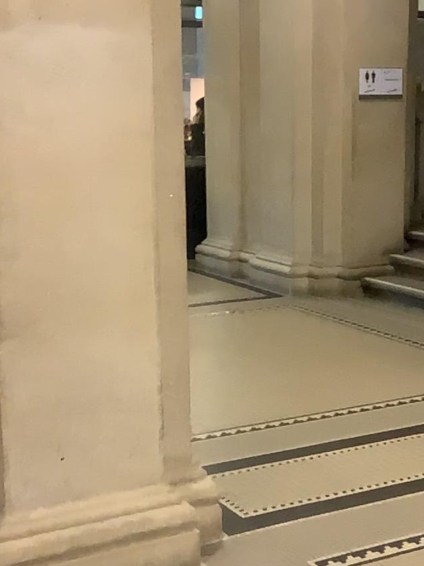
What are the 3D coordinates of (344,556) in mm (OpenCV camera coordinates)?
(445, 925, 3542)

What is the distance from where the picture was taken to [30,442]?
3314mm

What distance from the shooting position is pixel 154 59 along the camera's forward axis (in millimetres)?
3328

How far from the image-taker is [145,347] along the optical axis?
3.43m

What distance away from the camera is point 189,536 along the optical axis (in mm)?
3548

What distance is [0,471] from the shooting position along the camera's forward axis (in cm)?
327

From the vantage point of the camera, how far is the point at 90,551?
11.0ft

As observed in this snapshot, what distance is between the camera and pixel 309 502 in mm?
4041

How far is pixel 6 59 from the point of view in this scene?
3108mm

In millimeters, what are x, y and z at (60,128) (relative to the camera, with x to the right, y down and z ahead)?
(-449, -459, 3216)

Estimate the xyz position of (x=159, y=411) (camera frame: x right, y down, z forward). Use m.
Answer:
(-0.17, 0.43, 3.57)

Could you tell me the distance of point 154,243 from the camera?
136 inches
